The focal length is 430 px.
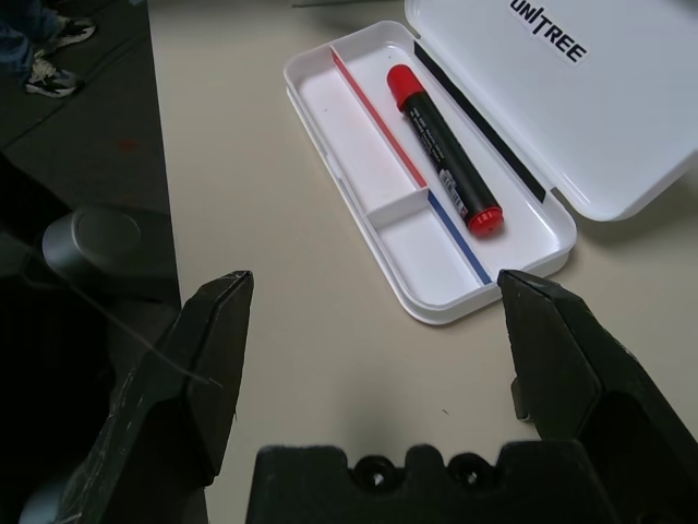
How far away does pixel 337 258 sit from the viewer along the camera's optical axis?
0.723 feet

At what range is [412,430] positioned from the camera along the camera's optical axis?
0.18 metres

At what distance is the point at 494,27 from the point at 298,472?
246 millimetres

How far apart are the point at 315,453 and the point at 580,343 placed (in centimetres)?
5.7

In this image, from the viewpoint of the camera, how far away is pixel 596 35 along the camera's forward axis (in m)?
0.18

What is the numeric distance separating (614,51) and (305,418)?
0.20 metres

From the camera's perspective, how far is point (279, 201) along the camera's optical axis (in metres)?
0.24

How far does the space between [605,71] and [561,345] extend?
151mm

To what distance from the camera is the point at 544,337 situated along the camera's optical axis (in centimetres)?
9.7

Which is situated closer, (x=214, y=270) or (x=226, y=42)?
(x=214, y=270)

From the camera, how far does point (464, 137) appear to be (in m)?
0.24

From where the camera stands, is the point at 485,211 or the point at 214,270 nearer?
the point at 485,211

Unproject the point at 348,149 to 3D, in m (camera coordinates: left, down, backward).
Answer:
(-0.003, -0.065, -0.250)

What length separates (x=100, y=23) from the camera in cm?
167.7

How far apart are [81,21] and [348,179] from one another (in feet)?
6.38

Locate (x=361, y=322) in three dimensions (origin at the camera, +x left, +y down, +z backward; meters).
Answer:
(-0.009, 0.028, -0.202)

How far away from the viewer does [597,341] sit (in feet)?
0.28

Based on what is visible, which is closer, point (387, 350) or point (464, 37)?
point (387, 350)

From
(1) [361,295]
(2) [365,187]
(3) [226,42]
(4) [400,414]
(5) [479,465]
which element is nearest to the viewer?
(5) [479,465]

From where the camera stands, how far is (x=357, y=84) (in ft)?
0.85

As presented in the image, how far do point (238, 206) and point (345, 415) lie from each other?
0.13 m

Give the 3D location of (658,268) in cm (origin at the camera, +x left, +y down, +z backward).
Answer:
(-14.2, 0.3, -19.2)

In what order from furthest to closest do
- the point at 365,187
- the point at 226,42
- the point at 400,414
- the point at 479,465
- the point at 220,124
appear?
1. the point at 226,42
2. the point at 220,124
3. the point at 365,187
4. the point at 400,414
5. the point at 479,465
